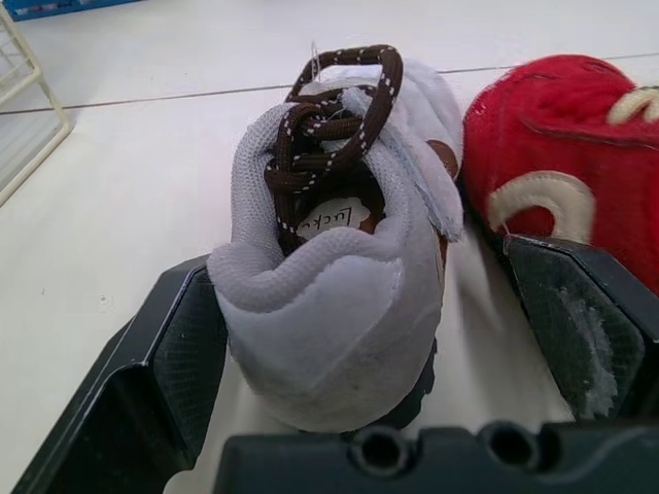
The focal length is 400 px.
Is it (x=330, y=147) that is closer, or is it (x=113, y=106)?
(x=330, y=147)

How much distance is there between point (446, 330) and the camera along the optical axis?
0.395 feet

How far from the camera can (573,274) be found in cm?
7.3

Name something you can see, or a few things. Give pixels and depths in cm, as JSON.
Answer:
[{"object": "small red shoe", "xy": [561, 154], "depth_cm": 10.4}]

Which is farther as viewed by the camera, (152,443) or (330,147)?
(330,147)

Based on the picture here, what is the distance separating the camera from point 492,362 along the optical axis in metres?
0.112

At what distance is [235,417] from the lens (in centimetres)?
10.3

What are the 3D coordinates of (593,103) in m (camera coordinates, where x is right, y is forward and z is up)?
(0.071, 0.106, 0.038)

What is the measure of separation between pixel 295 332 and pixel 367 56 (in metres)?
0.067

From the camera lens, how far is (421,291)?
0.074m

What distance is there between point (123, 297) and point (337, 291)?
10.6 cm

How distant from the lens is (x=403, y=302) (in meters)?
0.070

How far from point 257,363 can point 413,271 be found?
0.032 metres

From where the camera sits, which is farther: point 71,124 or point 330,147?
point 71,124

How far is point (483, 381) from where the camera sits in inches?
4.30

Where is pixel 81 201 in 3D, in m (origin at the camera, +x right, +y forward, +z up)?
(-0.112, 0.179, 0.020)

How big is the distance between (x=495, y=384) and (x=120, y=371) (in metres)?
0.092

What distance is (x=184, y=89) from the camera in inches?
9.55
